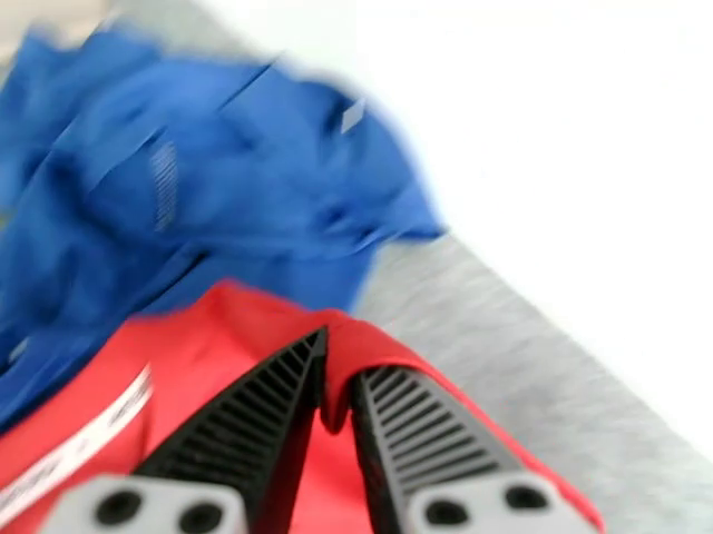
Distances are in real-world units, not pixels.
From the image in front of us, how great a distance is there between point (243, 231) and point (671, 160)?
22.7 cm

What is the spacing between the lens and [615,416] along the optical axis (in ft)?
1.12

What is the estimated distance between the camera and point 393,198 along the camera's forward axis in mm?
315

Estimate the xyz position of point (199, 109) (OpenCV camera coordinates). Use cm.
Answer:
(-8.9, -9.1, 30.3)

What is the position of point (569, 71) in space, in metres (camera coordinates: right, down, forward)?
(0.114, -0.098, 0.264)

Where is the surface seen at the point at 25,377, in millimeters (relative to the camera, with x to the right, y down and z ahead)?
(-134, 48, 211)

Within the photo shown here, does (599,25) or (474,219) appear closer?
(599,25)

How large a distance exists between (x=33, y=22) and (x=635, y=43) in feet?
1.03

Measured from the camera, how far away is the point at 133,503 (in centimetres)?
7.1

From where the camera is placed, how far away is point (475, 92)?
11.82 inches

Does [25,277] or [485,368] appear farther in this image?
[485,368]

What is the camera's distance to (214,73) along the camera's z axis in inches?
12.34

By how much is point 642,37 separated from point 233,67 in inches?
9.10

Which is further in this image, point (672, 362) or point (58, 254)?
point (672, 362)

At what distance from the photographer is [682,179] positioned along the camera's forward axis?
0.855 ft

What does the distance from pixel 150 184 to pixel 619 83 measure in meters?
0.24

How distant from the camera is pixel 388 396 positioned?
0.10m

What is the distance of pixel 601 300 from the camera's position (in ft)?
1.08

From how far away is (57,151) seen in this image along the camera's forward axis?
0.26 metres

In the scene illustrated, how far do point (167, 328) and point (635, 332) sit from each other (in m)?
0.29

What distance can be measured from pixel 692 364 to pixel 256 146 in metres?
0.31
